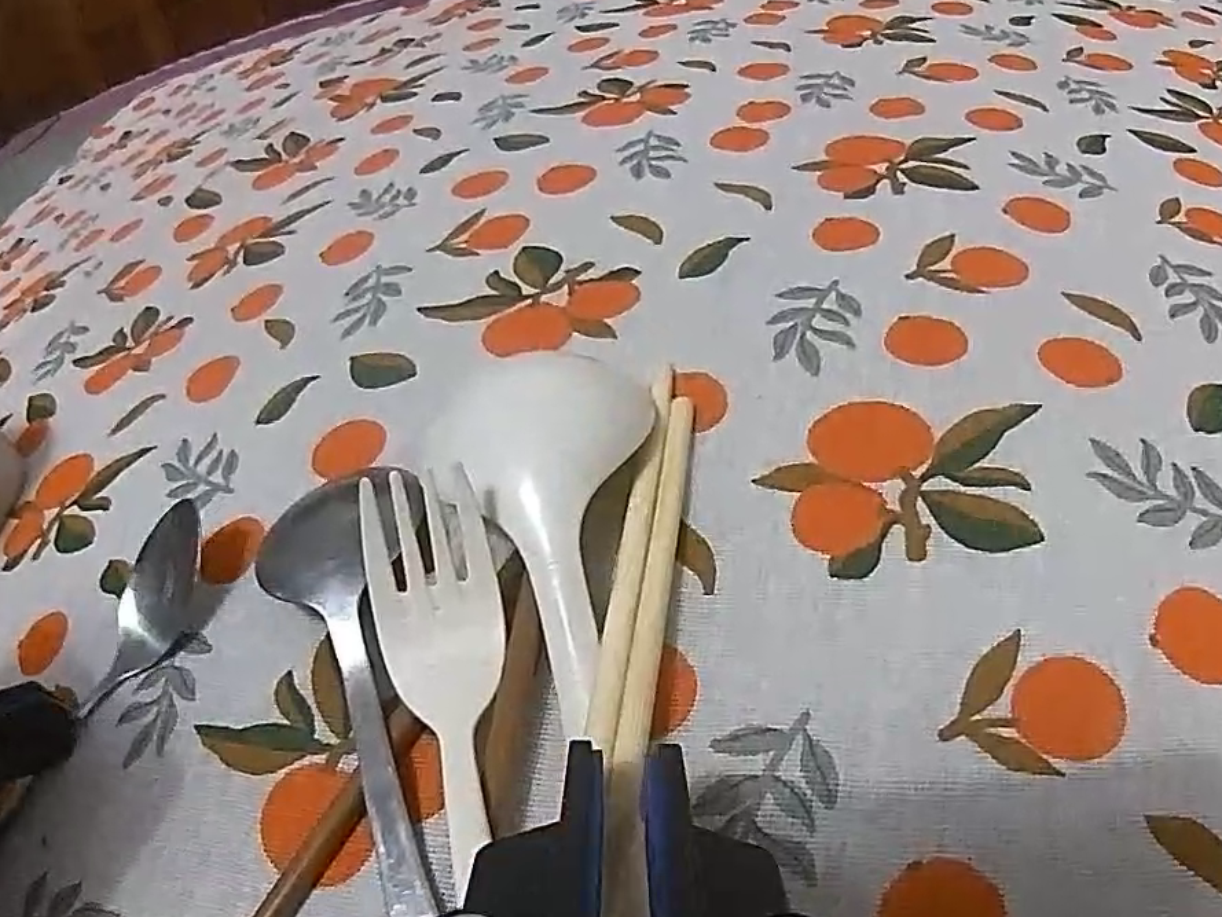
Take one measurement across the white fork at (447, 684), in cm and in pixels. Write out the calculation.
Actual size ≈ 1.9 cm
Endpoints: (398, 694), (500, 674)
Size in pixels = √((500 − 398)² + (694 − 674)²) = 104 px
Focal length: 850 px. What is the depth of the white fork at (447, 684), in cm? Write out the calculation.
Depth = focal length × actual size ÷ size in pixels = 850 × 1.9 ÷ 104 = 15.5 cm
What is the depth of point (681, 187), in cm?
25.7
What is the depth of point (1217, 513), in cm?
14.8
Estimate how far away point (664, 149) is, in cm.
27.6
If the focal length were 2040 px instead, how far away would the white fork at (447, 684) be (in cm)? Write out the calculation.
Depth = focal length × actual size ÷ size in pixels = 2040 × 1.9 ÷ 104 = 37.3 cm
